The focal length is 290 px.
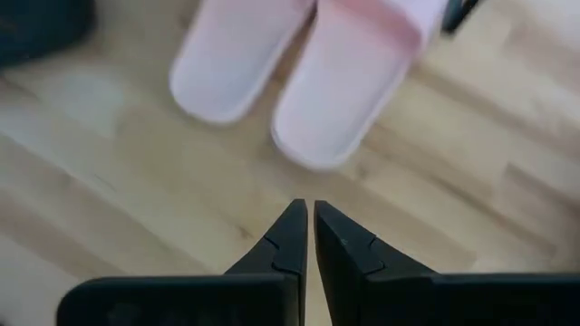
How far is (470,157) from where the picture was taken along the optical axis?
268mm

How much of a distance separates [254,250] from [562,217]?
31.9cm

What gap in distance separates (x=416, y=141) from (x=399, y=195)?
2.04 inches

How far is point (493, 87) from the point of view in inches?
10.77

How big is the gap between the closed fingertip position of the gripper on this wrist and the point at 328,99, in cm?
15.5

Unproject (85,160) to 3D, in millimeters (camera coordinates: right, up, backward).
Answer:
(-191, 1, -275)

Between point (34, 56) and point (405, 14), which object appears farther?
point (34, 56)

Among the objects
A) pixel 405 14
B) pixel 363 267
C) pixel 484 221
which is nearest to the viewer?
pixel 363 267

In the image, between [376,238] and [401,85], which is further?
[401,85]

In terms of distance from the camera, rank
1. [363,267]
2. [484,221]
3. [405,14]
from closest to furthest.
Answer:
[363,267] → [405,14] → [484,221]

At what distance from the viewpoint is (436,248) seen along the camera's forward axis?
0.856 ft

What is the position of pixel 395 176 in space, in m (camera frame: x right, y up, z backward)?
(0.097, -0.013, -0.268)

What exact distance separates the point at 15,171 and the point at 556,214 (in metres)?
0.50

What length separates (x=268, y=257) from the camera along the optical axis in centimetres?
6.5

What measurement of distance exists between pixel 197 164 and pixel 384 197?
0.17m

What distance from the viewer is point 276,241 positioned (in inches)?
2.87

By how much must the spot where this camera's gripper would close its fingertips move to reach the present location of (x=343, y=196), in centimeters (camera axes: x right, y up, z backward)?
(3.9, -1.3, -15.8)

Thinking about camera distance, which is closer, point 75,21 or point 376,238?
point 376,238

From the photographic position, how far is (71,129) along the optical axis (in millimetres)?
278

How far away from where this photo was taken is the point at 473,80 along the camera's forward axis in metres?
0.28

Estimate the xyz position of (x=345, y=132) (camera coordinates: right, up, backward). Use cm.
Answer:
(4.7, 2.4, -24.2)

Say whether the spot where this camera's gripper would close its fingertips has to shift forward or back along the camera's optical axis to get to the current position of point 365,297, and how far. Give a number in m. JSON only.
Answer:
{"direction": "back", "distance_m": 0.052}

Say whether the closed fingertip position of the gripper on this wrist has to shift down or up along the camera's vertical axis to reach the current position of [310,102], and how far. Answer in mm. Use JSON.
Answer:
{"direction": "up", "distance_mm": 68}

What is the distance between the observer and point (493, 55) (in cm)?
27.7

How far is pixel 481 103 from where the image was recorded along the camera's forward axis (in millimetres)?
272

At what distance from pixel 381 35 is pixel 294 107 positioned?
0.10 m

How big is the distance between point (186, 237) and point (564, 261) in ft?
1.10
